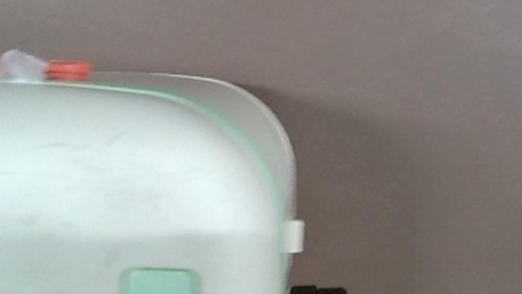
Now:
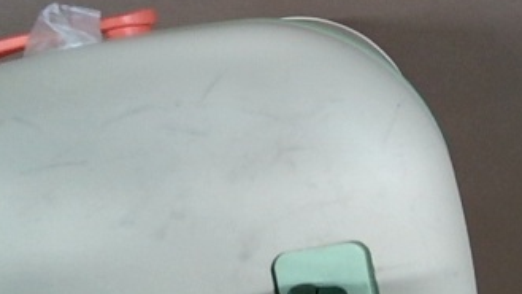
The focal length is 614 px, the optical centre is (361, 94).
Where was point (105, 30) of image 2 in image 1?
[49, 72]
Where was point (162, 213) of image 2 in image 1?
[55, 221]
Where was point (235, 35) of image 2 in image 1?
[140, 106]
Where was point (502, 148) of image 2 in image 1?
[364, 220]
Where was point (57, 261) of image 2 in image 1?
out of view
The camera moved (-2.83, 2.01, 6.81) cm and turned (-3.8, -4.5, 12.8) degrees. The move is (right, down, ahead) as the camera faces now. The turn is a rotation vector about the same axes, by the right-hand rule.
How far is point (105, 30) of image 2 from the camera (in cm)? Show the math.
Same point in image 1: (49, 72)
Lens distortion: small
Without the rotation = (49, 72) rotated by (3.8, 4.5, -12.8) degrees = (105, 95)
Parallax in y = 95 - 30 = 65 px
Pixels from centre = 95 - 94 = 1 px
Depth = (focal length * move down - pixels from centre * move ahead) / parallax = (614 * 2.01 - 1 * 6.81) / 65 = (1234.14 - 6.81) / 65 = 1227.33 / 65 = 18.9 cm
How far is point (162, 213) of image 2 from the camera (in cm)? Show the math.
Same point in image 1: (55, 221)
Lens distortion: small
Without the rotation = (55, 221) rotated by (3.8, 4.5, -12.8) degrees = (146, 232)
Parallax in y = 232 - 213 = 19 px
Pixels from centre = 232 - 94 = 138 px
Depth = (focal length * move down - pixels from centre * move ahead) / parallax = (614 * 2.01 - 138 * 6.81) / 19 = (1234.14 - 939.78) / 19 = 294.36 / 19 = 15.5 cm
